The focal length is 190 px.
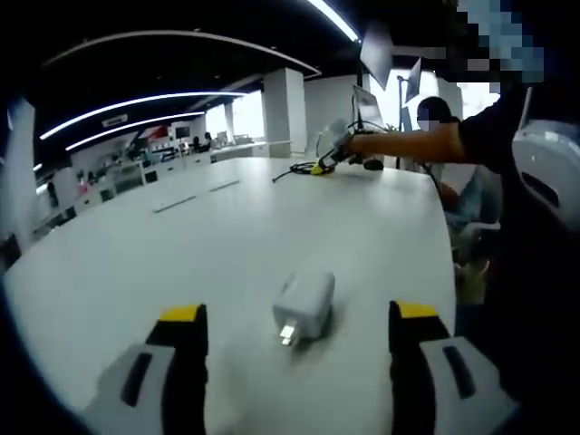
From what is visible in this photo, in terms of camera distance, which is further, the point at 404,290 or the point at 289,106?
the point at 289,106

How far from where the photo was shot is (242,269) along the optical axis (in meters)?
0.21

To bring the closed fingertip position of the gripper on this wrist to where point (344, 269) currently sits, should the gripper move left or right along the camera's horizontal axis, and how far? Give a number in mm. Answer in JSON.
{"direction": "right", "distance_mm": 58}

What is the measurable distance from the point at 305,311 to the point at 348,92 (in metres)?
5.54

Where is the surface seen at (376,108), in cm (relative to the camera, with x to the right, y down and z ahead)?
(48.7, -64.5, 92.3)

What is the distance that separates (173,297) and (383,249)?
0.26 meters

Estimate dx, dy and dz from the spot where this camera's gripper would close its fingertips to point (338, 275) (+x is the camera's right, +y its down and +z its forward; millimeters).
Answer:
(49, 10, 67)

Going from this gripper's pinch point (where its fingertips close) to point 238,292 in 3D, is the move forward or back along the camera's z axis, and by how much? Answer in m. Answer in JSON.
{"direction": "forward", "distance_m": 0.051}

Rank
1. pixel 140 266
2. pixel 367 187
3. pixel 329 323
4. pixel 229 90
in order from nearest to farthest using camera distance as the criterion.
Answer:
pixel 329 323
pixel 140 266
pixel 367 187
pixel 229 90

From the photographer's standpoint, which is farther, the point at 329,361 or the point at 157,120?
the point at 157,120

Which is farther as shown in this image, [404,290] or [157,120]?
[157,120]

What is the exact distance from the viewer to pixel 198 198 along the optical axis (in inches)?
18.38

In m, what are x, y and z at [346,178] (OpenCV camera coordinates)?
(0.160, -0.120, 0.561)

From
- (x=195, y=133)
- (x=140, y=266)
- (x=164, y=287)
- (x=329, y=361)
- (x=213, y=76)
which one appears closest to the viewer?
(x=329, y=361)

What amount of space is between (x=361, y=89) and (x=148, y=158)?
5872 mm

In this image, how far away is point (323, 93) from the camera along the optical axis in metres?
4.61

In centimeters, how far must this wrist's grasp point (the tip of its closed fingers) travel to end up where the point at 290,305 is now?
1.1

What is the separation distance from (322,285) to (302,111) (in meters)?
5.05

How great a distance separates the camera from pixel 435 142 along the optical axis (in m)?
0.34

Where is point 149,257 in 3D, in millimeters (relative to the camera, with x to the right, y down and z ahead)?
(-222, 62, 226)

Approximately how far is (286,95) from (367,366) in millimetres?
4799

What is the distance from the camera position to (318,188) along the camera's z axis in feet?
1.56

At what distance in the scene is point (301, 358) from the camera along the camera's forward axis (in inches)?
4.35

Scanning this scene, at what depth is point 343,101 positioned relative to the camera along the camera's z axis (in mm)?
4425

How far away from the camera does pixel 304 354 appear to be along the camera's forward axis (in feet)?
0.37

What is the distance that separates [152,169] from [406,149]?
8.395 ft

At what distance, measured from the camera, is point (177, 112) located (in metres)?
5.35
